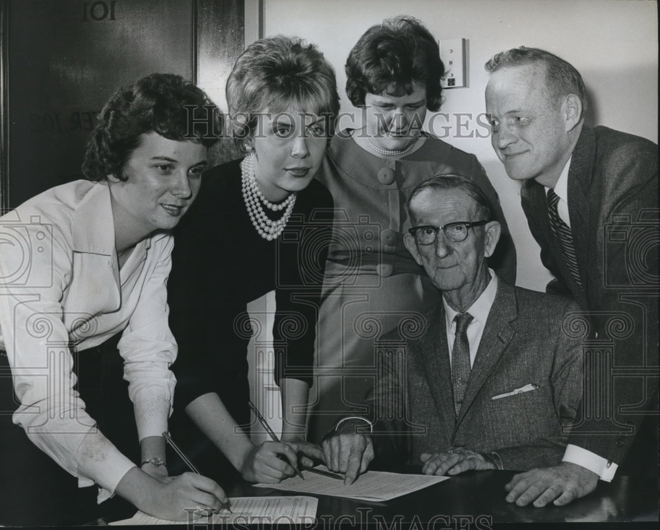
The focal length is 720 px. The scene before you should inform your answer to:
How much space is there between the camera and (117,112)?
236 cm

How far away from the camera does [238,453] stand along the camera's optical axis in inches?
92.0

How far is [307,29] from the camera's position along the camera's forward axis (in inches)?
95.2

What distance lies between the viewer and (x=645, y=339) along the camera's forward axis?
244 centimetres

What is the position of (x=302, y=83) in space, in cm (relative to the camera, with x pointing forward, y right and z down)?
(237, -9, -60)

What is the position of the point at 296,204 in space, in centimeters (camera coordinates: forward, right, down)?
(239, -11, -20)

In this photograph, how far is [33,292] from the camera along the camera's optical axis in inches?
90.8

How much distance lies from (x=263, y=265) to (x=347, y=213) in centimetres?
33

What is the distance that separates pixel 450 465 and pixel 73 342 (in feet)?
4.16

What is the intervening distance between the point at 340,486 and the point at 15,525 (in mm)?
1073

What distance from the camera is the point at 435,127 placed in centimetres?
242

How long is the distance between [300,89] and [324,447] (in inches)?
46.4

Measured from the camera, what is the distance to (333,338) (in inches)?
94.8

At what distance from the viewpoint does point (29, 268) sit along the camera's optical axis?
7.60 ft

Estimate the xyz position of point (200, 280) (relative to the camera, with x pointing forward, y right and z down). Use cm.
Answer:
(238, -43, 5)

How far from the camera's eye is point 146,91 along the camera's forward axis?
2.36m

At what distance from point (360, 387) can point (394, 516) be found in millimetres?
424

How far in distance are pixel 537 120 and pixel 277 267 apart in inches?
39.2
